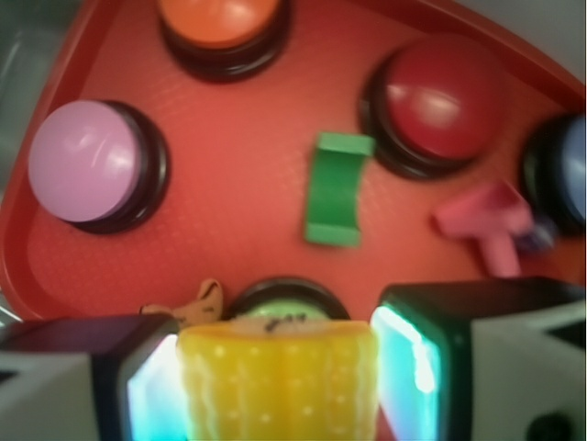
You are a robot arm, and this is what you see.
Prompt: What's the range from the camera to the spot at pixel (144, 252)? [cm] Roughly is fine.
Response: 20cm

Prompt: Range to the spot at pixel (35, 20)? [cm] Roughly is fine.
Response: 25cm

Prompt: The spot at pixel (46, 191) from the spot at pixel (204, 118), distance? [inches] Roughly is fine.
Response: 4in

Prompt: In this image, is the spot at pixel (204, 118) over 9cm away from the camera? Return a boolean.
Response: true

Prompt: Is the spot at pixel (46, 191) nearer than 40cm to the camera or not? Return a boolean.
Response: true

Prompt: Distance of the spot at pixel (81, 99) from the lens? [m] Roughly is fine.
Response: 0.20m

